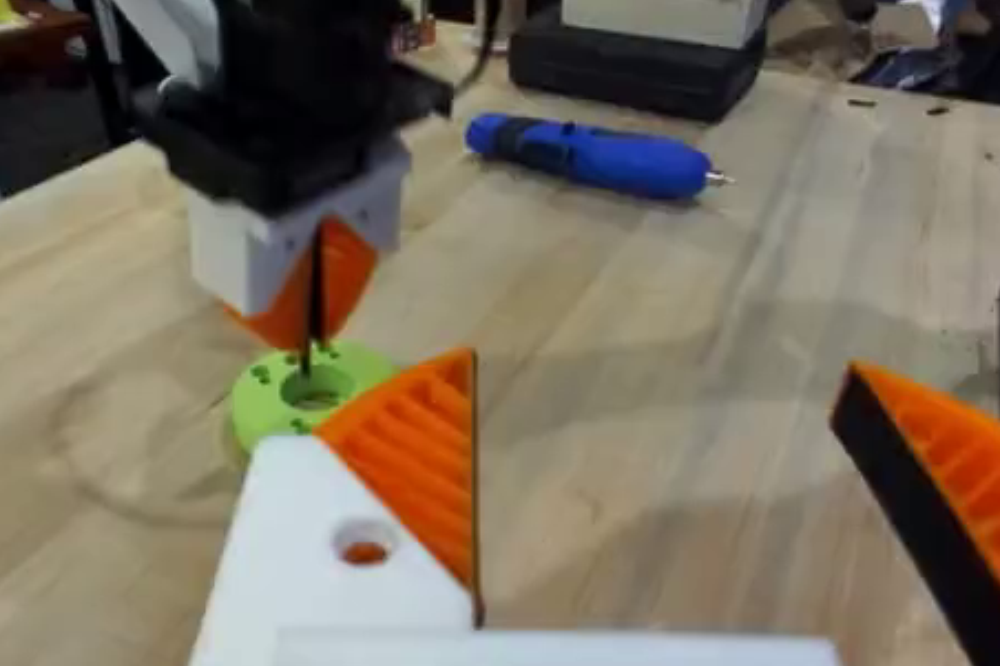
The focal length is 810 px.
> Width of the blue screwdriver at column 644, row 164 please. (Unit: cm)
4.3
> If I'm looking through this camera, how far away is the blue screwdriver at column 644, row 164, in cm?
62.3
